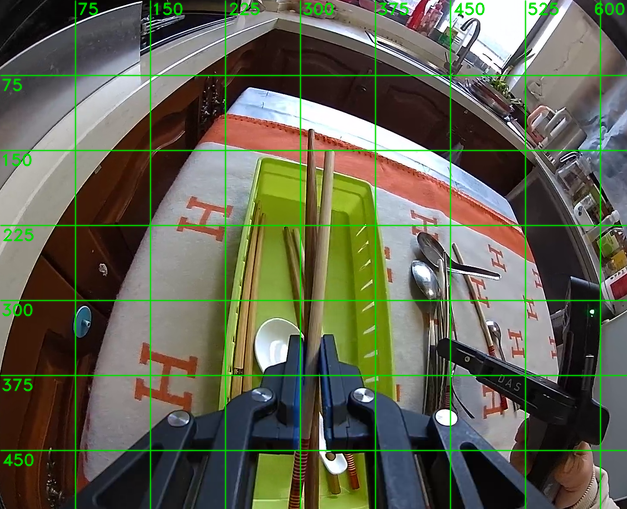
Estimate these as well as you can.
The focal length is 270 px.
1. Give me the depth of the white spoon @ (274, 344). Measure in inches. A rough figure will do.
7 inches
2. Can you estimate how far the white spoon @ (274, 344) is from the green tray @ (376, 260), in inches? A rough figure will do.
4 inches
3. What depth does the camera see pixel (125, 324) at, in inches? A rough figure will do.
7 inches
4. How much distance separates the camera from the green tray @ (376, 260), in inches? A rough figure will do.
9 inches
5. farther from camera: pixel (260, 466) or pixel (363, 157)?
pixel (363, 157)
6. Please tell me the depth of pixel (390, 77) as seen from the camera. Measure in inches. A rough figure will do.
27 inches
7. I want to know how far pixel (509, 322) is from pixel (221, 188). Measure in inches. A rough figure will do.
17 inches
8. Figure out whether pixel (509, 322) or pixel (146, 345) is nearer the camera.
pixel (146, 345)
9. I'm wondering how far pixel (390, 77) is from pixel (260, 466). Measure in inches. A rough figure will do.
37 inches
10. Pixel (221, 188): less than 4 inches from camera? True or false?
false
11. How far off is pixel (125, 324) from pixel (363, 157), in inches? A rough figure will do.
14 inches
